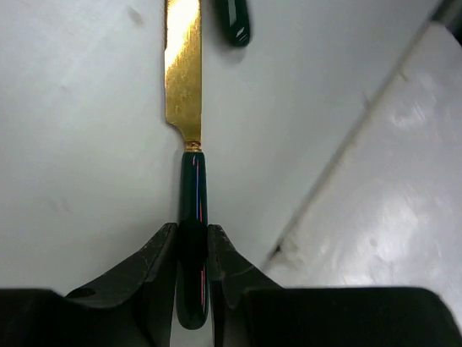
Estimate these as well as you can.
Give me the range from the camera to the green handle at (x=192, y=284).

approximately 0.148 meters

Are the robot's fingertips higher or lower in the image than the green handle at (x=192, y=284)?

higher

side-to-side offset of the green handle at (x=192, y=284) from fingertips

left: 0.002 meters

